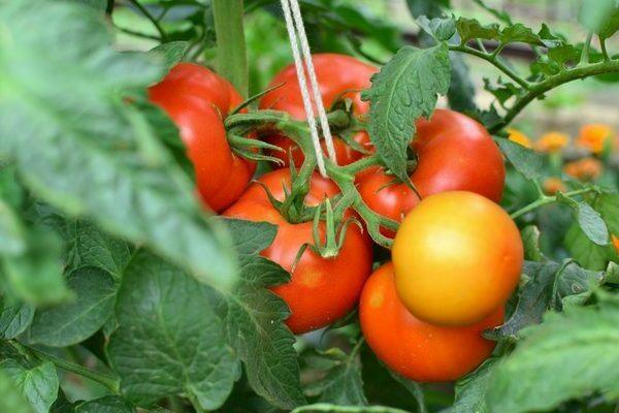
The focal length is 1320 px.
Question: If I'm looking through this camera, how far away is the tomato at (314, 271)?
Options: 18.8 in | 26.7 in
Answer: 26.7 in

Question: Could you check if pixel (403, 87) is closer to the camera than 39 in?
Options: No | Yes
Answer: Yes

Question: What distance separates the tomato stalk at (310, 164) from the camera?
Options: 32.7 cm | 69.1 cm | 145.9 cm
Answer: 69.1 cm

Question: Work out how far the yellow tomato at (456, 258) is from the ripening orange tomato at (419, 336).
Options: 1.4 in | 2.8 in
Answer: 2.8 in

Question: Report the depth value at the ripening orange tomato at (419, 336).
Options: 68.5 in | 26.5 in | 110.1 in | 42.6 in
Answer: 26.5 in

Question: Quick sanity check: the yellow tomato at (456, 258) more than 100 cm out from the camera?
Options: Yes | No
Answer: No

